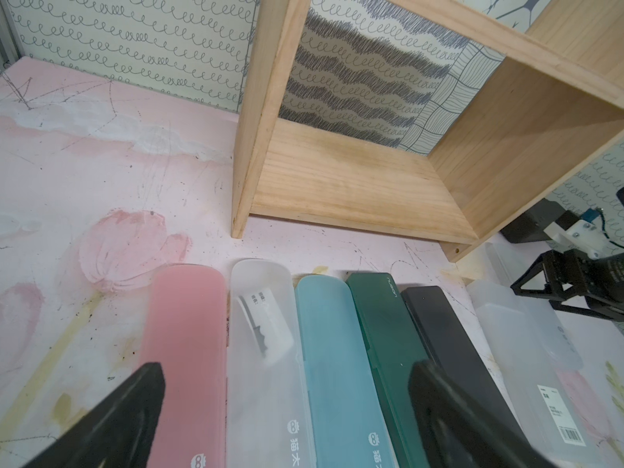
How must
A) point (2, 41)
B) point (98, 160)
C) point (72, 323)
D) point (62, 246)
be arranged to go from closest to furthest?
1. point (72, 323)
2. point (62, 246)
3. point (98, 160)
4. point (2, 41)

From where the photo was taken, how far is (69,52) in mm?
425

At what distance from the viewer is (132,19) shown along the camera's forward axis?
1.355 ft

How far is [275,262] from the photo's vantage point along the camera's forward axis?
0.35 meters

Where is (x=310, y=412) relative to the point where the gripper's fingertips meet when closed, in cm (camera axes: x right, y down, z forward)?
(0.6, 10.8, 15.4)

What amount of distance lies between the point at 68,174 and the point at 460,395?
429 millimetres

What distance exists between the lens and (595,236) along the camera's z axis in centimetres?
44.4

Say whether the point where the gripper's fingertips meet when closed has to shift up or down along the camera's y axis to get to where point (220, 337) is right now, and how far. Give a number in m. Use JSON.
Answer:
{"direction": "down", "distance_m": 0.047}

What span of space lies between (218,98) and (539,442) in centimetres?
70.9

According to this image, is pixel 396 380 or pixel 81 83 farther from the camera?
pixel 81 83

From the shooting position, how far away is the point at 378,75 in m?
0.56

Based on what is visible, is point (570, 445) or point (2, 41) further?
point (2, 41)

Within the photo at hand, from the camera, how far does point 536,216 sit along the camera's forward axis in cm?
59.8

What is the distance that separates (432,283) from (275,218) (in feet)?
0.89

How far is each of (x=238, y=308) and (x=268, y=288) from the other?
4.2cm

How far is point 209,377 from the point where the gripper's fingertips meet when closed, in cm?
17.3

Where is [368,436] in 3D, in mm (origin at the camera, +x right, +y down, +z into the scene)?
(51, 176, 255)

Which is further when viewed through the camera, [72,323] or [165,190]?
[165,190]

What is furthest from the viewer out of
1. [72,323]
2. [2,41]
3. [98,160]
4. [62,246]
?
[2,41]

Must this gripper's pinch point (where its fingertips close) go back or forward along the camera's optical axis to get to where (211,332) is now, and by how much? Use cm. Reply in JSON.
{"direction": "forward", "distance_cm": 15.6}

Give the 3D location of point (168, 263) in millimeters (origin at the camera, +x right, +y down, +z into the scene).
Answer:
(-167, 32, 290)

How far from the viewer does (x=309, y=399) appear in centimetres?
25.6

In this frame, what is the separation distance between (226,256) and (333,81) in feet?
1.40

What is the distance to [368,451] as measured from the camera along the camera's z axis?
24.8 centimetres

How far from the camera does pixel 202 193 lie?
368 millimetres

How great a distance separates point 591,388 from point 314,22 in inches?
27.86

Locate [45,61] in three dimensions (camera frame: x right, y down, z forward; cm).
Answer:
(-48.5, -29.4, 42.2)
